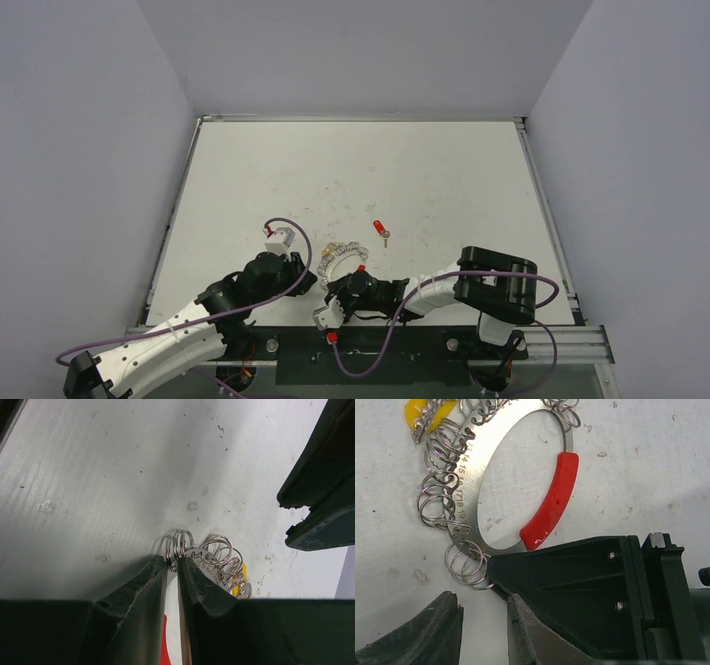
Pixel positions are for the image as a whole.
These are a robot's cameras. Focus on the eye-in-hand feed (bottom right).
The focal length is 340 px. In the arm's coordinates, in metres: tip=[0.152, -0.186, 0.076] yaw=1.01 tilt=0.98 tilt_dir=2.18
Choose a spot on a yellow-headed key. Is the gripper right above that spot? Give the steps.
Yellow-headed key: pixel (420, 405)
Spot straight below the gripper: (429, 586)
Offset right in the image ~ -0.007 m
Offset up in the image ~ 0.108 m
Image right, in the arm's axes = (cos(yaw), sin(yaw)) = (cos(1.01), sin(1.01)) = (0.532, 0.847)
Image up, in the arm's axes = (-sin(yaw), cos(yaw)) = (-0.847, 0.532)
Move = offset right * image right + offset up * image up = -0.007 * (0.532, 0.847) + 0.108 * (-0.847, 0.532) = (-0.095, 0.052) m
New position = tip + move = (0.152, -0.186) + (-0.095, 0.052) = (0.057, -0.134) m
Length of the move = sqrt((-0.095)**2 + 0.052**2) = 0.108 m
Lined up (within 0.02 m)? 0.108 >= 0.02, so no
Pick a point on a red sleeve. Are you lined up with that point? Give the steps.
Red sleeve: pixel (551, 501)
Spot straight below the gripper: (429, 586)
Offset right in the image ~ 0.089 m
Offset up in the image ~ 0.059 m
Image right, in the arm's axes = (cos(yaw), sin(yaw)) = (cos(1.01), sin(1.01)) = (0.532, 0.847)
Image up, in the arm's axes = (-sin(yaw), cos(yaw)) = (-0.847, 0.532)
Move = offset right * image right + offset up * image up = 0.089 * (0.532, 0.847) + 0.059 * (-0.847, 0.532) = (-0.003, 0.107) m
New position = tip + move = (0.152, -0.186) + (-0.003, 0.107) = (0.149, -0.079) m
Length of the move = sqrt((-0.003)**2 + 0.107**2) = 0.107 m
Lined up (within 0.02 m)? 0.107 >= 0.02, so no
